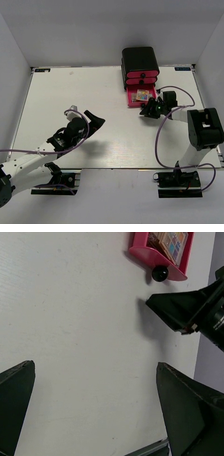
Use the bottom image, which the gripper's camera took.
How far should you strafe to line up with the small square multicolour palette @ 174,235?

right: 137 mm

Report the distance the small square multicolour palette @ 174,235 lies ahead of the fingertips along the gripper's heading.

330 mm

